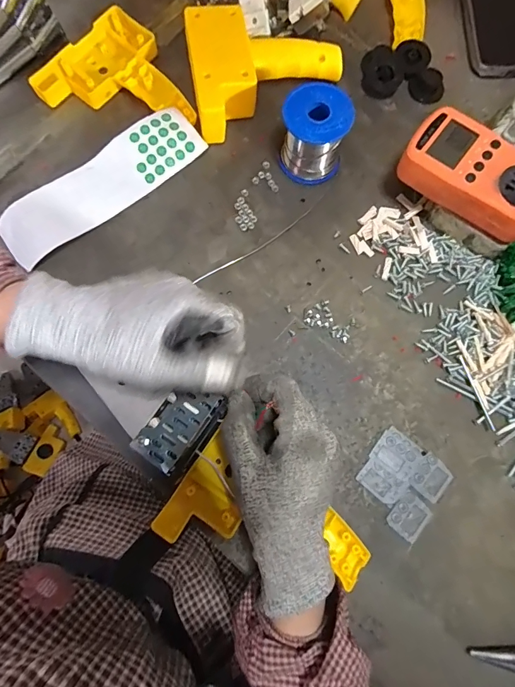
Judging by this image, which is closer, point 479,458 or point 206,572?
point 479,458

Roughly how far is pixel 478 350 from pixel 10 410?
110.0 cm

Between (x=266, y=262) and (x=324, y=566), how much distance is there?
0.859 ft

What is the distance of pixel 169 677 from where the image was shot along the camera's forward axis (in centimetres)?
27.2

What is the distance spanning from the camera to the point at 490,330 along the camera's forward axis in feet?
1.16

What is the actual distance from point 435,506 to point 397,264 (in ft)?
0.73

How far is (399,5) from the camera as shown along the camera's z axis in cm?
42.2

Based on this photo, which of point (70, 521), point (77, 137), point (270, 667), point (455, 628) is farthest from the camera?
point (70, 521)

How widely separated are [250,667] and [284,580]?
0.06 meters

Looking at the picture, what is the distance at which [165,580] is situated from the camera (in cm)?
38.7

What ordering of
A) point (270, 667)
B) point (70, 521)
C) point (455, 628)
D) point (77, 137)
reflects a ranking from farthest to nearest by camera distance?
point (70, 521)
point (77, 137)
point (455, 628)
point (270, 667)

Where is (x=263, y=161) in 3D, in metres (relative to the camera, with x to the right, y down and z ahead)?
(0.006, -0.189, 0.391)

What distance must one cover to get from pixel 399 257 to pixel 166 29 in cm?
36.3

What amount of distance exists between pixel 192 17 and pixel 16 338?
1.171 feet

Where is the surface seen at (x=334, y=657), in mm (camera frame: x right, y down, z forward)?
(47, 190, 229)

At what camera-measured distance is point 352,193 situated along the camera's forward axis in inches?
15.11

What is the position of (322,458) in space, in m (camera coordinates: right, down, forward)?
(0.042, 0.075, 0.246)

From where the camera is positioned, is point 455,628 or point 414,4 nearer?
point 455,628

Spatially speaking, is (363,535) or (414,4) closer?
(363,535)

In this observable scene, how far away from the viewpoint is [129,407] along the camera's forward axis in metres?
0.32

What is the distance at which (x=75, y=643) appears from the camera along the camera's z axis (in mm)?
260

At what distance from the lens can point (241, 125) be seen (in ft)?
1.31

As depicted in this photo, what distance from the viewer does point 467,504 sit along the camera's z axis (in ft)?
1.08
